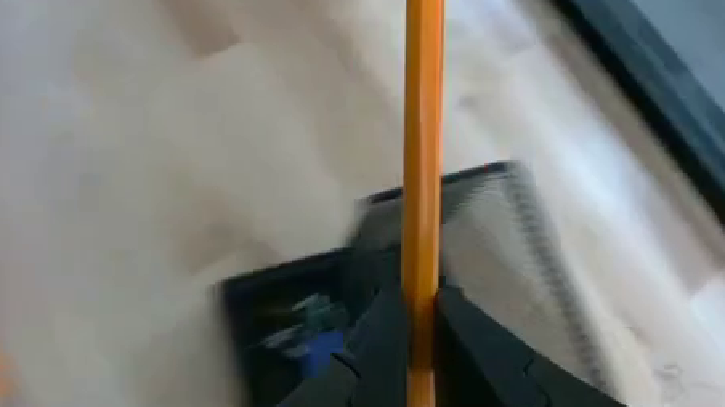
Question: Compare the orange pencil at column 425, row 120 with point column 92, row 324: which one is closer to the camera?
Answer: the orange pencil at column 425, row 120

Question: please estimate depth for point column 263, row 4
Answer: 30.1 centimetres

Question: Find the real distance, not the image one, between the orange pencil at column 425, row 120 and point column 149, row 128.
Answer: 20.5 centimetres

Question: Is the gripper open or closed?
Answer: The gripper looks closed, with its dark fingers meeting at the orange stick.

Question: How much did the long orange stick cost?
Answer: Can't tell from the photo.

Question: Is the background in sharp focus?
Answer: No, the background is blurry.

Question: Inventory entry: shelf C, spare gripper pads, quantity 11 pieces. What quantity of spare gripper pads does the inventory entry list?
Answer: The entry lists 11 pieces.

